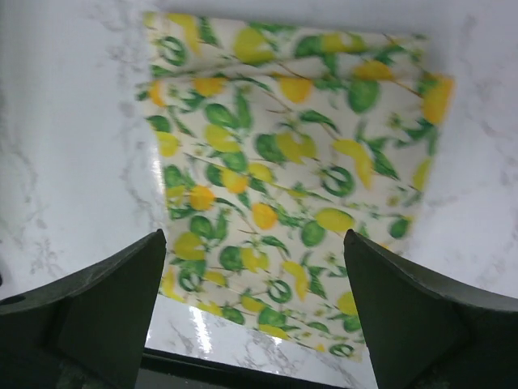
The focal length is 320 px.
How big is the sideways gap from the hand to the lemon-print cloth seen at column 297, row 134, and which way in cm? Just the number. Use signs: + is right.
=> 2.6
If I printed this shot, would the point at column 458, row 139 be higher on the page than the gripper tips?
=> yes
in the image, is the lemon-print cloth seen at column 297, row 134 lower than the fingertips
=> no
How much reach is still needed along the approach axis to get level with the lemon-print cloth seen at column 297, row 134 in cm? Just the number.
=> 6.8
